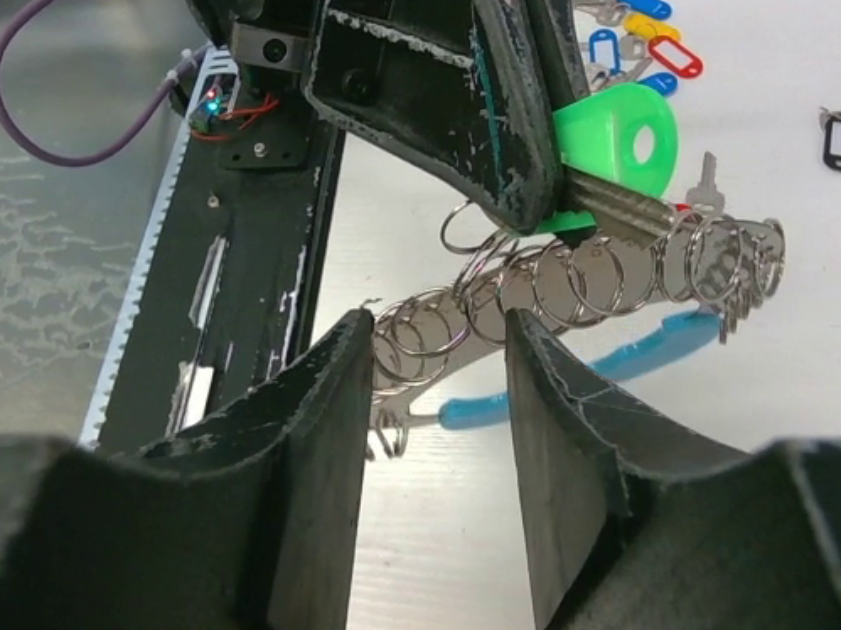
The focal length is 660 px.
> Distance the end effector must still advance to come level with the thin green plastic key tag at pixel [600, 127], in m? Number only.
0.008
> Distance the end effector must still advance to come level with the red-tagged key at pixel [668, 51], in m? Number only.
0.359
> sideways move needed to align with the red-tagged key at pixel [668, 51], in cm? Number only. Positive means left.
-17.5
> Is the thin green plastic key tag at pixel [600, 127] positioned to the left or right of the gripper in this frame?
right
